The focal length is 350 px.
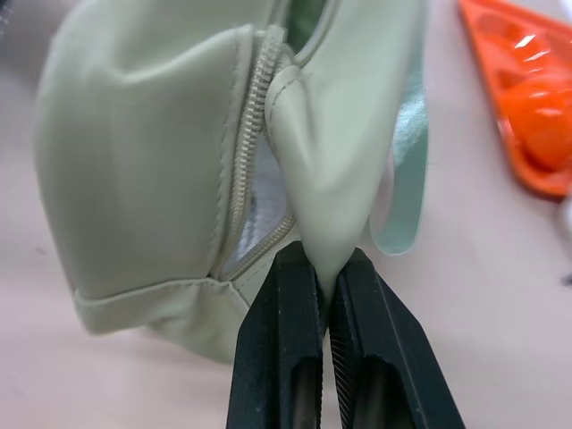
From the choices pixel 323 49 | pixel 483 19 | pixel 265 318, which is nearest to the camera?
pixel 265 318

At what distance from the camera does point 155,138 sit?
3.32 inches

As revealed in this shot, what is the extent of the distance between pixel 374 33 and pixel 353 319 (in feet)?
0.24

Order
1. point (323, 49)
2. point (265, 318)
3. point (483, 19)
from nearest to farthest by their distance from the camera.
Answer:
point (265, 318) → point (323, 49) → point (483, 19)

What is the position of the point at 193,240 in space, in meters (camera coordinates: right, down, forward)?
(-0.025, 0.007, 0.100)

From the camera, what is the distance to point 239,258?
10.7 cm

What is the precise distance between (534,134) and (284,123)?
1.255ft

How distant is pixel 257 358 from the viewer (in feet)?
0.20

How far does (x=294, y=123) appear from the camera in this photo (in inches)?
3.15

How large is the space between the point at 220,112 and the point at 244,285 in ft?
0.18

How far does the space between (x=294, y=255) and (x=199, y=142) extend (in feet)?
0.12

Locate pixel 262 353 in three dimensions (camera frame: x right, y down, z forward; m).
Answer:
(-0.003, 0.024, 0.062)

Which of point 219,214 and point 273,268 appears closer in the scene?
point 273,268

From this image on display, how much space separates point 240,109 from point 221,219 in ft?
0.10

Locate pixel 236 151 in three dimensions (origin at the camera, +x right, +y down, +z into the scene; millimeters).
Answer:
(-11, -16, 90)

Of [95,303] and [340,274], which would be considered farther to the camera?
[95,303]

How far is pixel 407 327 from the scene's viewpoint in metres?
0.07

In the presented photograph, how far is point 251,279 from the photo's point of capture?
0.11 m

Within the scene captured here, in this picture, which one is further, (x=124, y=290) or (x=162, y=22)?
(x=124, y=290)

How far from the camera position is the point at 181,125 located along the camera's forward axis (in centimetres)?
8.4

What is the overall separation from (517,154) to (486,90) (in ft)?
0.33

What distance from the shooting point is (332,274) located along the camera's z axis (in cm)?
7.5

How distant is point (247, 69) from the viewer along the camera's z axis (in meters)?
0.08
